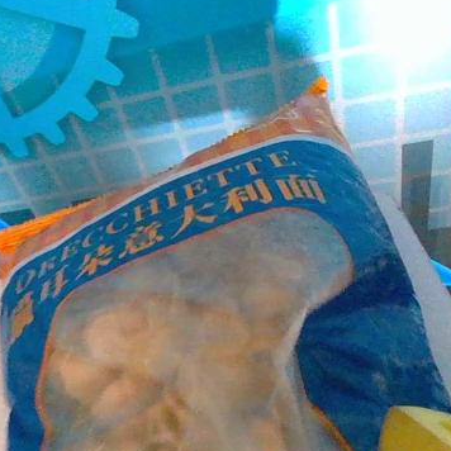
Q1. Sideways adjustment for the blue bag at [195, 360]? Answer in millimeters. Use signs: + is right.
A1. 9

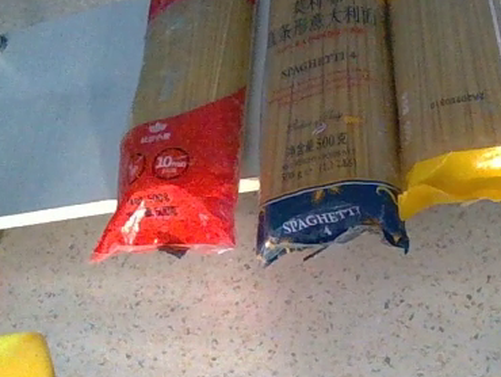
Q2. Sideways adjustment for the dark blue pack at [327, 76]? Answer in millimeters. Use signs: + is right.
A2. 10

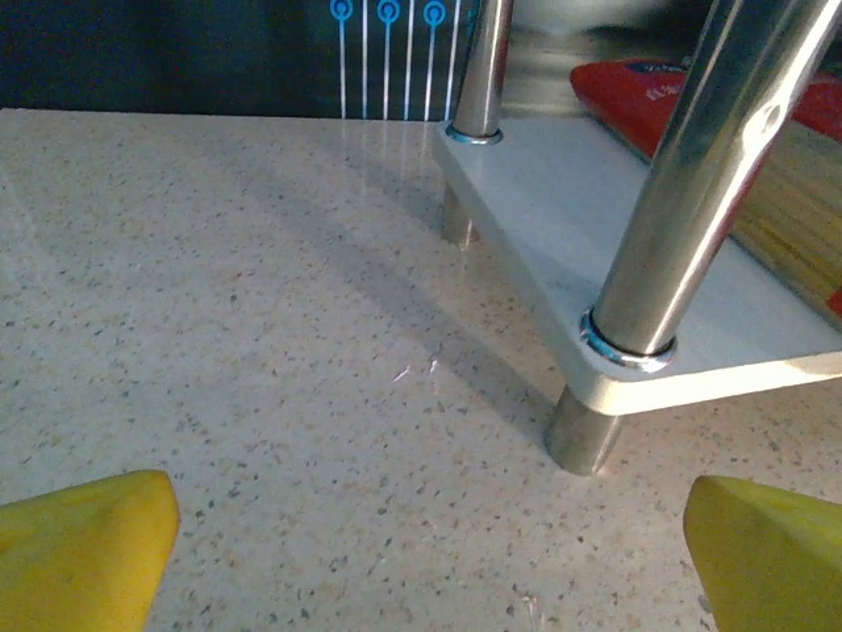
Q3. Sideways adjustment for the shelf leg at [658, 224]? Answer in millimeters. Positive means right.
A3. 59

